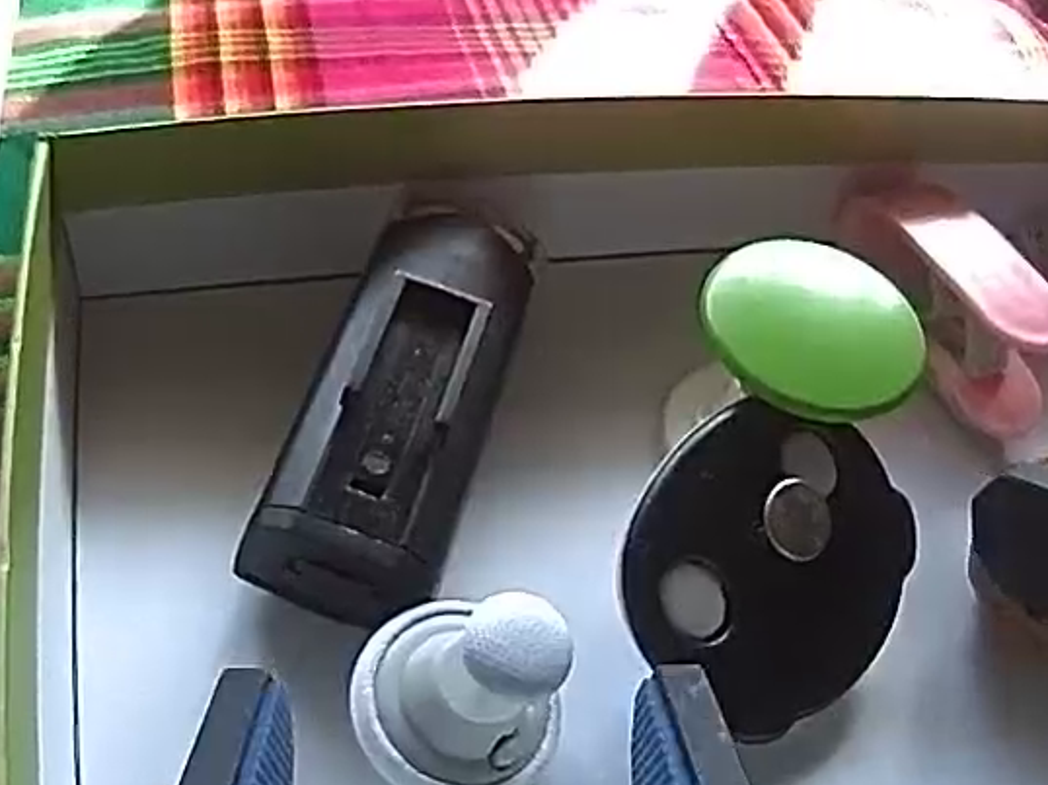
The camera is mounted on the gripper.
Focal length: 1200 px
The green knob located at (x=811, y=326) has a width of 33 millimetres.
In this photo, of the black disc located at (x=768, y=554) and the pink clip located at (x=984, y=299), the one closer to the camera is the black disc.
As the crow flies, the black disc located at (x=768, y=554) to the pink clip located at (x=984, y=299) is 62 millimetres.
